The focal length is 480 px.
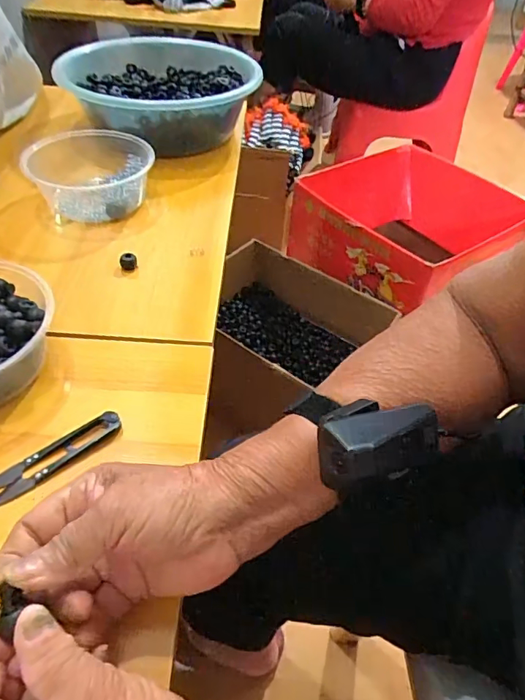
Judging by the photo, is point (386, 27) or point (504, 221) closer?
point (504, 221)

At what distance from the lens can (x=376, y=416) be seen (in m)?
0.247

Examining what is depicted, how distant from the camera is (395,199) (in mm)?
1130

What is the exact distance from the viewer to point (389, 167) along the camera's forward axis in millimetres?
1073

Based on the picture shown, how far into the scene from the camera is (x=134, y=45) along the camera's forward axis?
2.440ft

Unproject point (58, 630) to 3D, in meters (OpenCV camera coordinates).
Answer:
(-0.093, 0.128, 0.218)

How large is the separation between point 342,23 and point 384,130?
1.101 feet

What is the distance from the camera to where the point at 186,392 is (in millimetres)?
392

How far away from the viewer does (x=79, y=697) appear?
0.195m

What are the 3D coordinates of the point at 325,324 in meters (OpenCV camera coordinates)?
(0.131, -0.054, 1.007)

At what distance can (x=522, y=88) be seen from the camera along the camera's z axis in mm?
2195

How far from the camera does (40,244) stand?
20.25 inches

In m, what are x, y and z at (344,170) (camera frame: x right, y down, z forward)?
(0.177, -0.386, 1.034)

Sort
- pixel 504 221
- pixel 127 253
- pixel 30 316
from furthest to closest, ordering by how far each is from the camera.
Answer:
pixel 504 221 → pixel 127 253 → pixel 30 316

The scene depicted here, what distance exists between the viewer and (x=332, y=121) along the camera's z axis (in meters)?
1.836

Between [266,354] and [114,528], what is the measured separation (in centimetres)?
73.6

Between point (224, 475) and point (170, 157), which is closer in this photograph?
point (224, 475)

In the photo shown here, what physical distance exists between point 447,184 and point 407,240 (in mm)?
175

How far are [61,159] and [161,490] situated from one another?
53.6 centimetres

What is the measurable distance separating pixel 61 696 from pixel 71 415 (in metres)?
0.202

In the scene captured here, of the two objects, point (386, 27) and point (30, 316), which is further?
point (386, 27)

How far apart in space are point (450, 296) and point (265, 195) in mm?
985

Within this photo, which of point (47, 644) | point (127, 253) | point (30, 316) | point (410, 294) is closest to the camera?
point (47, 644)
